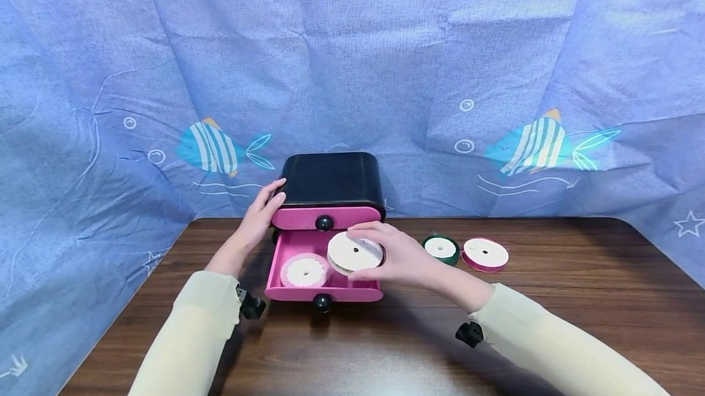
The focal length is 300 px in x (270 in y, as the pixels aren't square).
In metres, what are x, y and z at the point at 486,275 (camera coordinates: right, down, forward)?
(0.249, 0.161, 0.568)

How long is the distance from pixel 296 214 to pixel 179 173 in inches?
12.90

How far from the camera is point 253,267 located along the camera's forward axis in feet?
1.917

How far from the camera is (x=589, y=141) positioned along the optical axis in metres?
0.542

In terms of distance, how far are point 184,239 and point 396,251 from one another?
0.526 m

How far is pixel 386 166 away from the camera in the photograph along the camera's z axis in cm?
64.8

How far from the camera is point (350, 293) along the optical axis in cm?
44.5

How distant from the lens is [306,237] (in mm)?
555

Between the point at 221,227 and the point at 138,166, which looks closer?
the point at 138,166

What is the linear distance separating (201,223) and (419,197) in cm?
52.3

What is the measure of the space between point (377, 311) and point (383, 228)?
0.188 meters

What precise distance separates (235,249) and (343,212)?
0.175m

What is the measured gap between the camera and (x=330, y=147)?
0.611 metres

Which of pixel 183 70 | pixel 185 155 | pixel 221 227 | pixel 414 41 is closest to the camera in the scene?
pixel 414 41

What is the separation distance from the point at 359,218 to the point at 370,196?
0.044 meters

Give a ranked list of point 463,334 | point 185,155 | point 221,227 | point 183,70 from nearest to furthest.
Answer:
point 463,334, point 183,70, point 185,155, point 221,227

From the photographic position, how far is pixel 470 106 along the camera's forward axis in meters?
0.521

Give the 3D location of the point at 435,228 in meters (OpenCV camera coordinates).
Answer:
(0.181, 0.075, 0.660)

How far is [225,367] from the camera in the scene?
0.426 metres

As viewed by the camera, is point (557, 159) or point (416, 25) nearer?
point (416, 25)

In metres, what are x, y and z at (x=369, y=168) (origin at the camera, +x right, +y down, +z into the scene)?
(0.033, -0.063, 0.576)

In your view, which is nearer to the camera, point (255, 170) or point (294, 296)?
point (294, 296)

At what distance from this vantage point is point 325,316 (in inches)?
19.58
